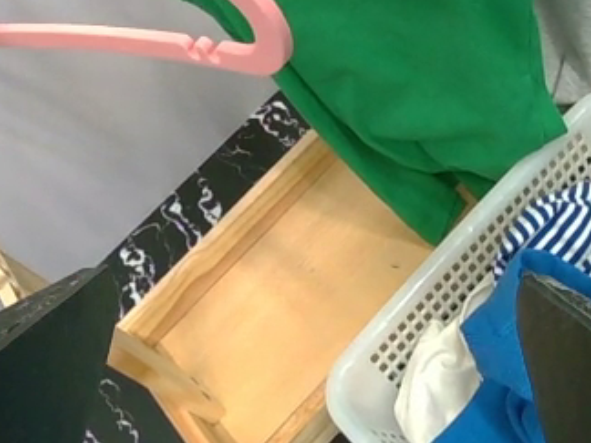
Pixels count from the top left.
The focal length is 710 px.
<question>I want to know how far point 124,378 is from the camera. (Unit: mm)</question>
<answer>I'd estimate 753 millimeters.</answer>
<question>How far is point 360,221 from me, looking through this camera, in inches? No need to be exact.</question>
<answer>About 28 inches from the camera.</answer>
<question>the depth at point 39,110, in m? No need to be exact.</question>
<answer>Looks like 0.72 meters.</answer>
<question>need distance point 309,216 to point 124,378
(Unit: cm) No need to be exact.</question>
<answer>They're about 26 centimeters apart.</answer>
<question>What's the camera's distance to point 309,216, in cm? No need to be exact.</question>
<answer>I'd say 75 centimeters.</answer>
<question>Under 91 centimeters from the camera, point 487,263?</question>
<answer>yes</answer>
